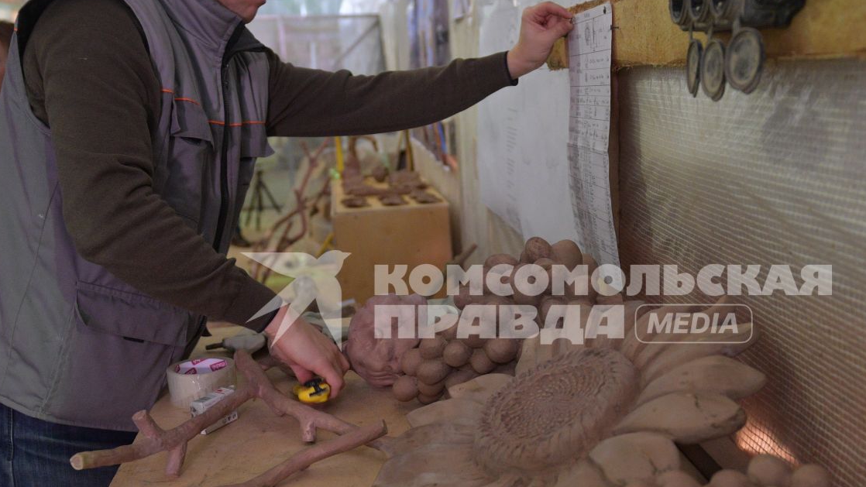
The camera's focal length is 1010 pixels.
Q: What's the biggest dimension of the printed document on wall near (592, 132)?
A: around 34.2 cm
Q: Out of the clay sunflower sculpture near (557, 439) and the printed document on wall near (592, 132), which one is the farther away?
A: the printed document on wall
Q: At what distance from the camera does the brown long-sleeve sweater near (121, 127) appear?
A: around 124.9 cm
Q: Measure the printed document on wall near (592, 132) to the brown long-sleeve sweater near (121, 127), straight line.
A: around 59.8 cm
